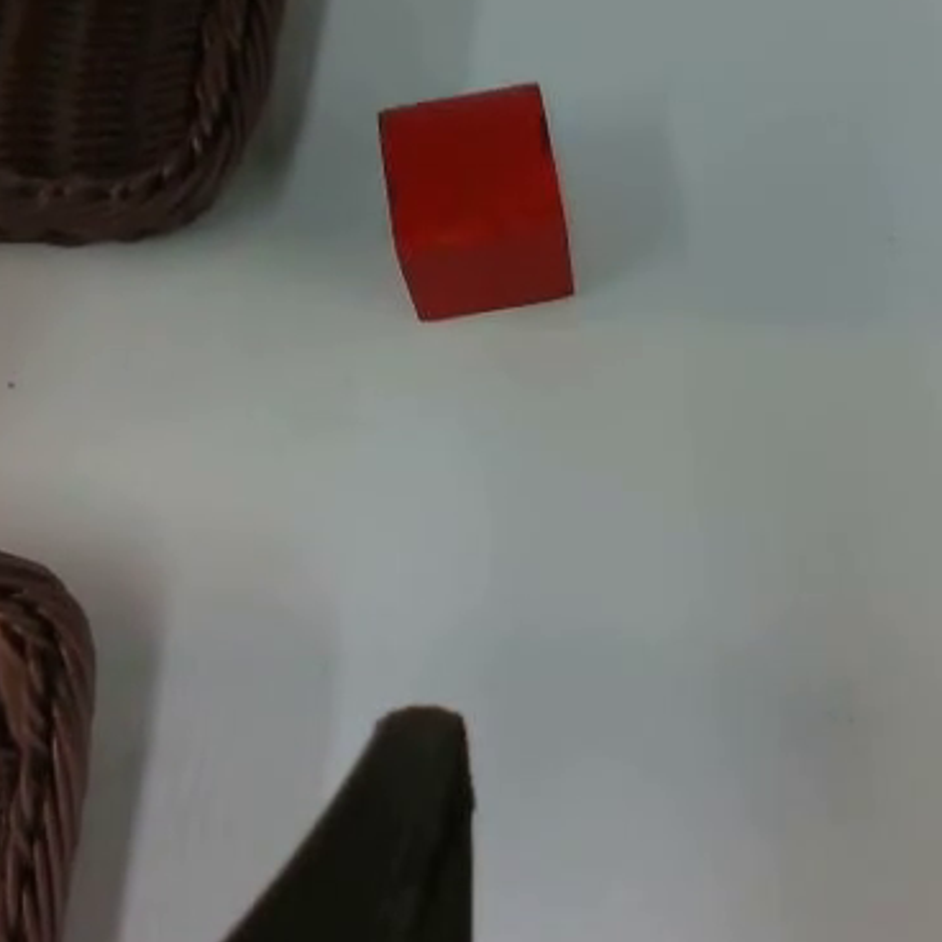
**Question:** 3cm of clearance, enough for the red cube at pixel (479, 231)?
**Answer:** no

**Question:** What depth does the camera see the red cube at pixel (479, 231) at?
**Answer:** 17.4in

